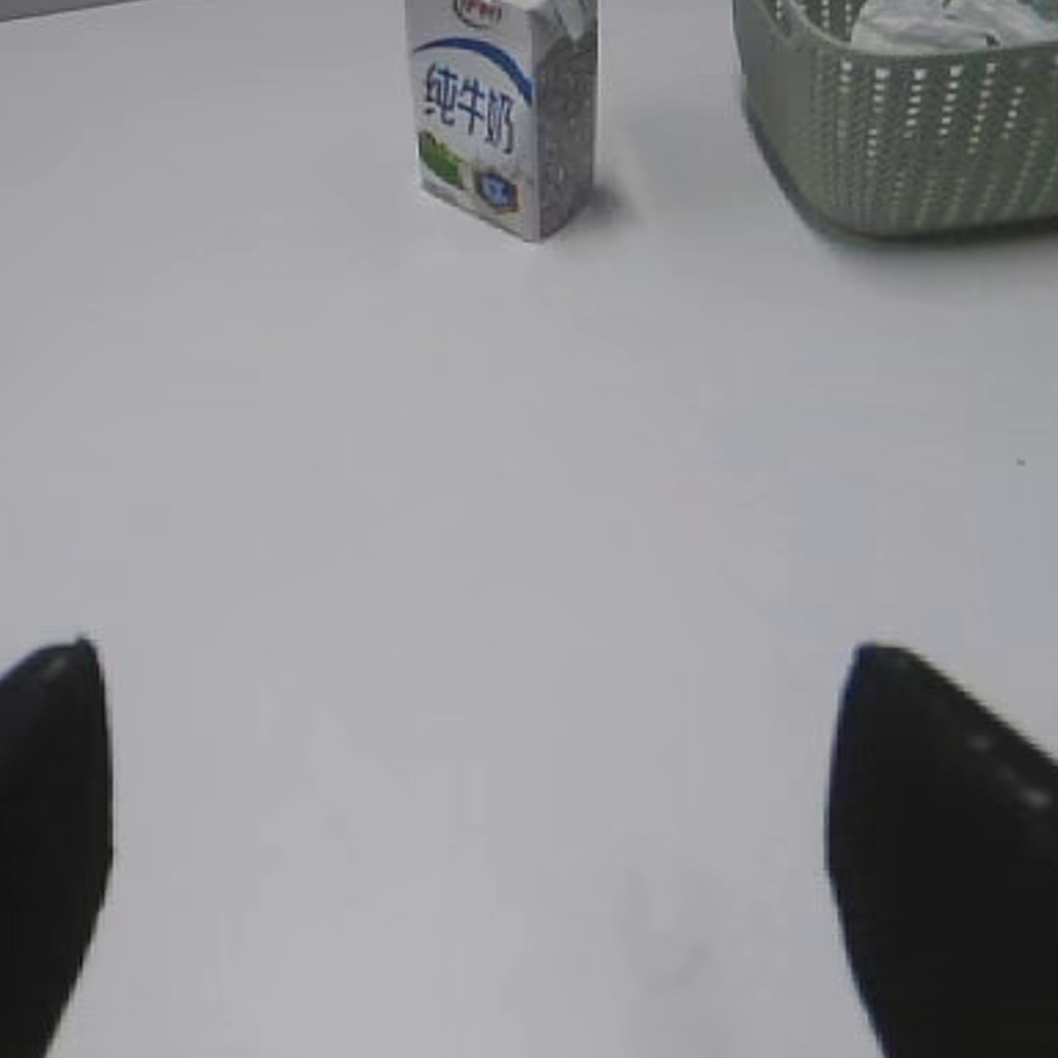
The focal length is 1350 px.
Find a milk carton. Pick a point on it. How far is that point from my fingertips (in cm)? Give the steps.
Where the fingertips would meet: pixel (466, 782), depth ≈ 12.0 cm
Milk carton: pixel (500, 1), depth ≈ 45.9 cm
Ahead = object depth - fingertip depth = 45.9 - 12.0 = 33.9 cm
Right of the fingertips ≈ 1.9 cm
Down from the fingertips ≈ -16.4 cm
Total distance = sqrt(ahead^2 + right^2 + down^2) = sqrt(33.9^2 + 1.9^2 + (-16.4)^2) = 37.7 cm
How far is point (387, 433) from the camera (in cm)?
46.8
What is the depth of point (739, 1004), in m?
0.328
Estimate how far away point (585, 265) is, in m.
0.523
